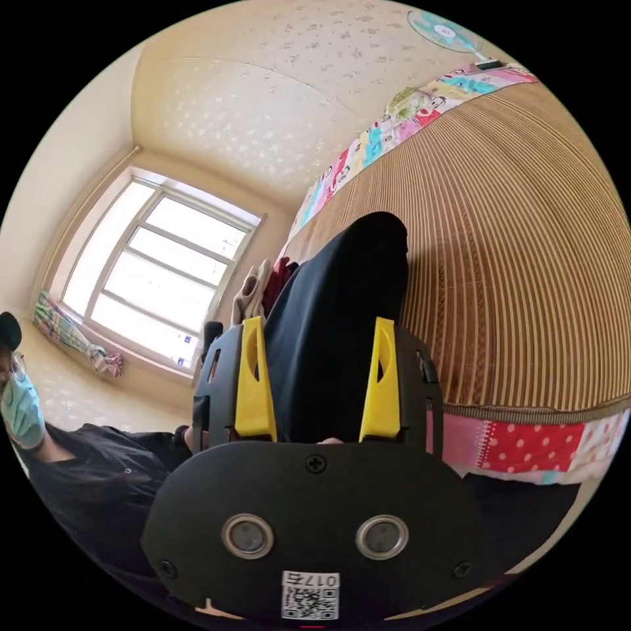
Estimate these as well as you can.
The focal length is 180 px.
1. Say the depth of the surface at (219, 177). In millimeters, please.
1408 millimeters
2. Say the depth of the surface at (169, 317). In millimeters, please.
1336 millimeters
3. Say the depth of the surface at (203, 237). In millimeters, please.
1532 millimeters
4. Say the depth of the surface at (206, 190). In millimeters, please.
1361 millimeters
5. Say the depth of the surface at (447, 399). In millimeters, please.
132 millimeters
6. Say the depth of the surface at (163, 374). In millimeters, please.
1149 millimeters
